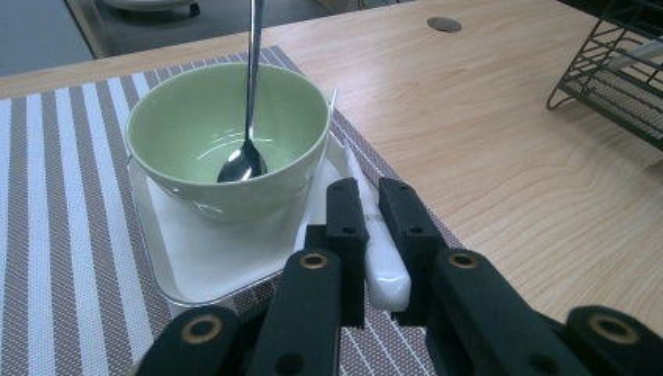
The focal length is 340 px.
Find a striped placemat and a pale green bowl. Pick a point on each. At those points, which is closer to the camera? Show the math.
Striped placemat: pixel (86, 312), depth ≈ 19.1 cm
Pale green bowl: pixel (185, 127), depth ≈ 23.8 cm
Comparison: 19.1 < 23.8
Closer to the camera: striped placemat
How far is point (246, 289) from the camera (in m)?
0.186
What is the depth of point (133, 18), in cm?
170.7
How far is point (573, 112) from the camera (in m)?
0.353
